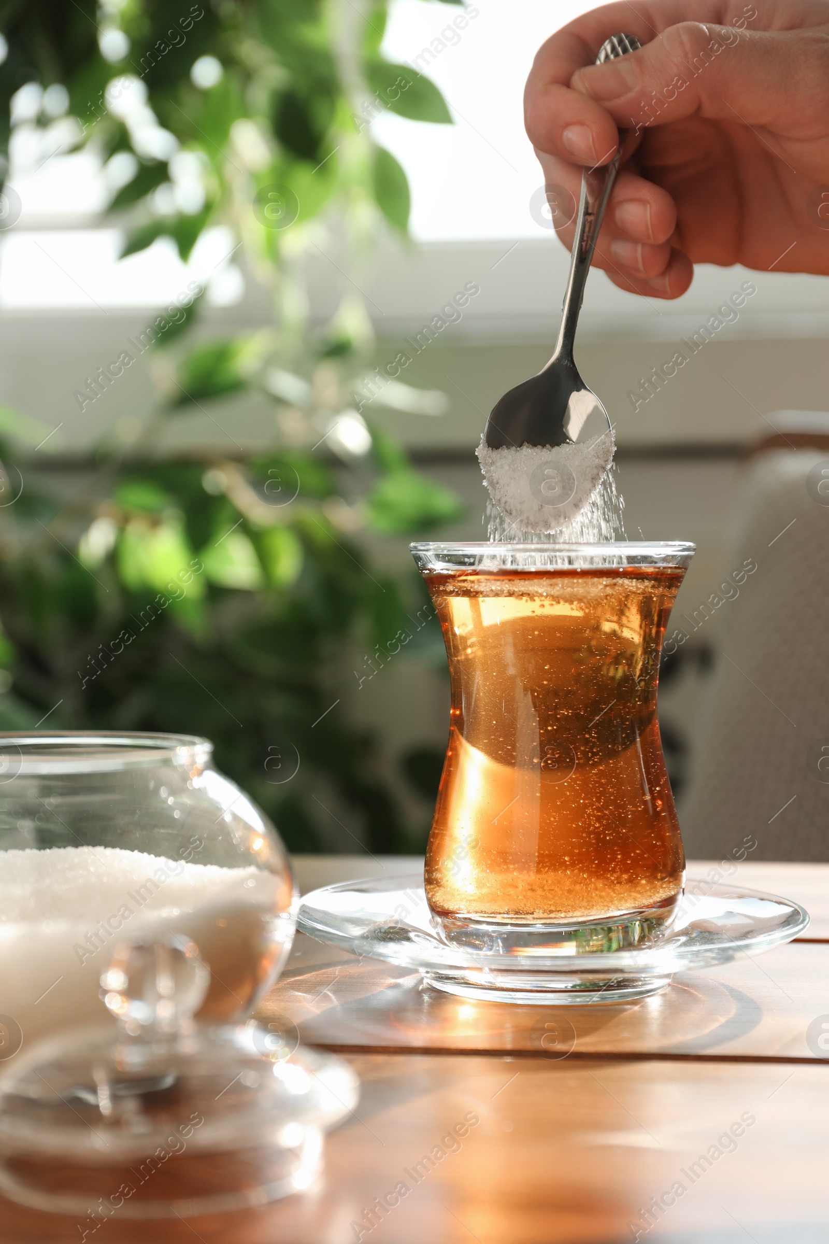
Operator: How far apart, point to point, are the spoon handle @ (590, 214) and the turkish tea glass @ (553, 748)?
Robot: Between the spoon handle @ (590, 214) and the turkish tea glass @ (553, 748), the distance is 14.1 cm.
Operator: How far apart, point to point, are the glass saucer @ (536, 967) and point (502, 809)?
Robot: Between the glass saucer @ (536, 967) and point (502, 809), the distance is 3.4 cm.
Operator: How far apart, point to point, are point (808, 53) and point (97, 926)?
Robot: Between point (808, 53) and point (97, 926), the distance is 31.1 cm.
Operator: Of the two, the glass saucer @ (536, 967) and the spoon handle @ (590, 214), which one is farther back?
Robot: Of the two, the glass saucer @ (536, 967) and the spoon handle @ (590, 214), the farther is the spoon handle.
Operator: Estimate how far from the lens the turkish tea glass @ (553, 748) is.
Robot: The photo places the turkish tea glass @ (553, 748) at a depth of 40.8 cm.
